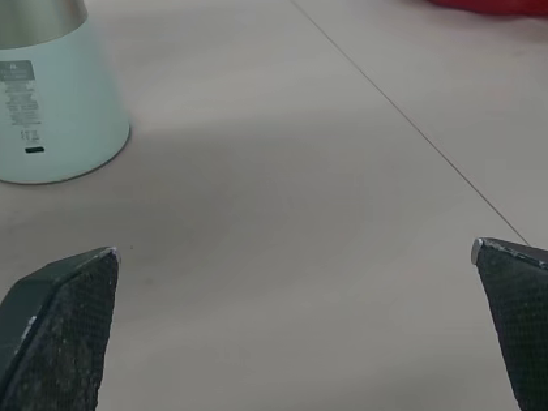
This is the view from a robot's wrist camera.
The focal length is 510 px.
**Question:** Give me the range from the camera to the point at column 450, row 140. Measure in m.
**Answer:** 0.287 m.

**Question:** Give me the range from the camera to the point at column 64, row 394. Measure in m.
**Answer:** 0.070 m.

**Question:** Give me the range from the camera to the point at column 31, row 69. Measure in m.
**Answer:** 0.236 m.

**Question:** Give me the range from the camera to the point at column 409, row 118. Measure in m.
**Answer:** 0.305 m.

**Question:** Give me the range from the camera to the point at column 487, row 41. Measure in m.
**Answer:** 0.397 m.

